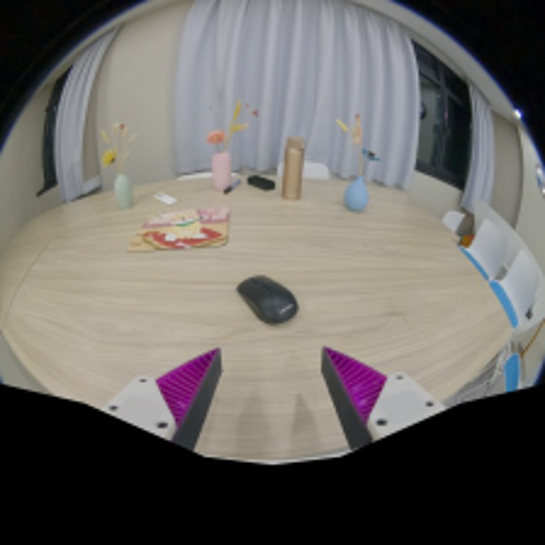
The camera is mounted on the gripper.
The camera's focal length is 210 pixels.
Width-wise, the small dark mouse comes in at 2.3 inches.
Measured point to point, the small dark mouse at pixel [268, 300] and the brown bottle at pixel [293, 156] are 19.6 inches apart.
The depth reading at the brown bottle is 23.5 inches.
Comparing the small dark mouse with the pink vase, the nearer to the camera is the small dark mouse.
